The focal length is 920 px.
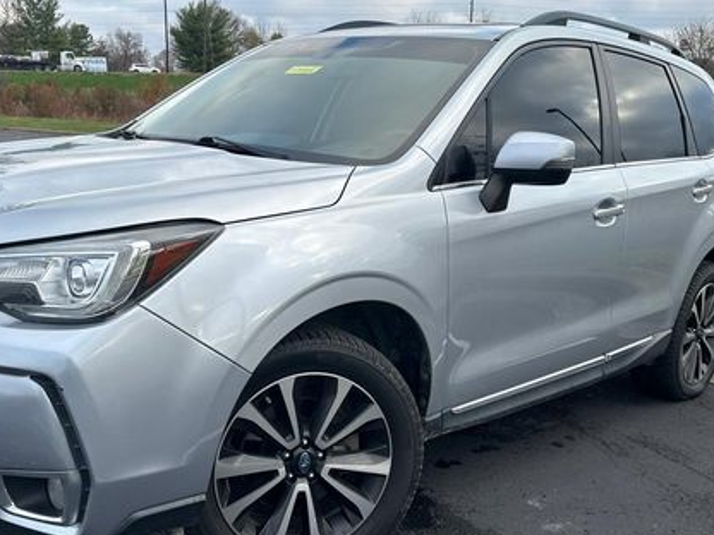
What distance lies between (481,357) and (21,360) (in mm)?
1719

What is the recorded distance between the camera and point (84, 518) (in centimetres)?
235

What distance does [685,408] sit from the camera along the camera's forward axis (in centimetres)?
487

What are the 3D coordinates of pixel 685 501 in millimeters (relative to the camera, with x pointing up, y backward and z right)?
(-930, -3766, 1299)

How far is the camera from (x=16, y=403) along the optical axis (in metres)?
2.25

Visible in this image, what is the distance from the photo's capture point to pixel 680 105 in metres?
4.78

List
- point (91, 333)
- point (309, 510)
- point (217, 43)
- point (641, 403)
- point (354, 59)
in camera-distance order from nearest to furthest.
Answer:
1. point (91, 333)
2. point (309, 510)
3. point (354, 59)
4. point (641, 403)
5. point (217, 43)

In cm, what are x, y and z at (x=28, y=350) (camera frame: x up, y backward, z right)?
(-21, -226, -83)

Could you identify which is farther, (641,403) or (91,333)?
(641,403)

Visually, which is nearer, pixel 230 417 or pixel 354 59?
pixel 230 417

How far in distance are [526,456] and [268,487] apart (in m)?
1.66

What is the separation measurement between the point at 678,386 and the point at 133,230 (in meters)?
3.34

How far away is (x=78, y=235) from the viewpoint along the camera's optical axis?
7.97ft

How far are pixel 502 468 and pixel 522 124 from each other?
1.44m

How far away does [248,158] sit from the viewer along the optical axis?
322cm

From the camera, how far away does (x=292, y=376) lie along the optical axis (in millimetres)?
2733

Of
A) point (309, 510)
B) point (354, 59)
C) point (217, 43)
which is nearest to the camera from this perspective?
point (309, 510)

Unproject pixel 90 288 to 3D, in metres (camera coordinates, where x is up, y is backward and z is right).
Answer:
(-0.06, -2.36, -0.70)

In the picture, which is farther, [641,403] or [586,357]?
[641,403]

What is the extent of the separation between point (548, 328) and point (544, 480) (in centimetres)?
67

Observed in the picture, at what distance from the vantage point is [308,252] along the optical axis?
2712mm

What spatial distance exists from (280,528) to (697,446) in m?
2.35

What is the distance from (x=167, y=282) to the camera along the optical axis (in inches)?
95.2
